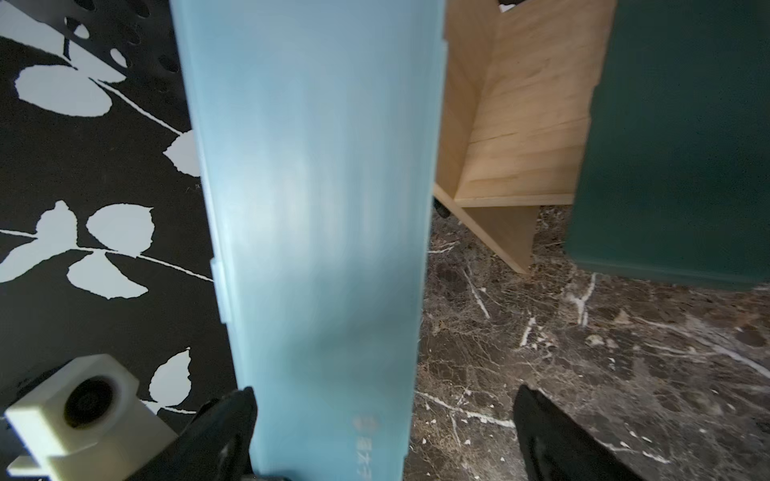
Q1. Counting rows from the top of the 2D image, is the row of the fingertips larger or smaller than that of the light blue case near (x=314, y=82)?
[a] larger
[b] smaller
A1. [a] larger

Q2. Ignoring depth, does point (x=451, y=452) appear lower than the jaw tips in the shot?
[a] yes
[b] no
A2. [a] yes

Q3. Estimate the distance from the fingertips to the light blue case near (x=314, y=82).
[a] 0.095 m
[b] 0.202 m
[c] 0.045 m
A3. [a] 0.095 m

